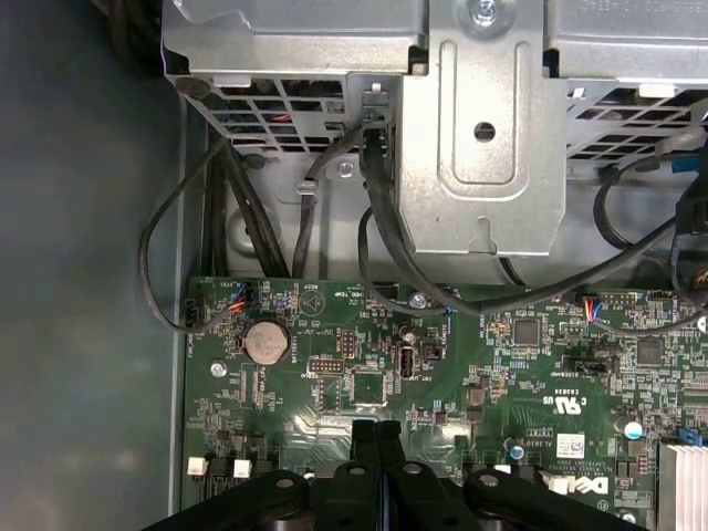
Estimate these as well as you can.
i need the depth for the motherboard at [365, 366]
I need it in m. Tell me briefly.
The depth of the motherboard at [365, 366] is 0.209 meters.
Are the camera and the point at [491, 284] more than 0.5 meters apart? Yes or no?
No.
Depth of the point at [387, 321] from the viewer in m? Use a full sentence.
Measured from the camera, the point at [387, 321] is 0.209 meters away.
Let me know the depth of the point at [464, 116]. I need it in m. Use a full sentence.
The picture puts the point at [464, 116] at a depth of 0.128 meters.
In this picture, how far from the camera is the point at [523, 137] in m? Use a full sentence.
The estimated depth of the point at [523, 137] from the camera is 0.127 meters.
Length of the straight line joining the point at [387, 321] and the motherboard at [365, 366] in m? Use a full sentence.
The 3D distance between the point at [387, 321] and the motherboard at [365, 366] comes to 0.024 meters.
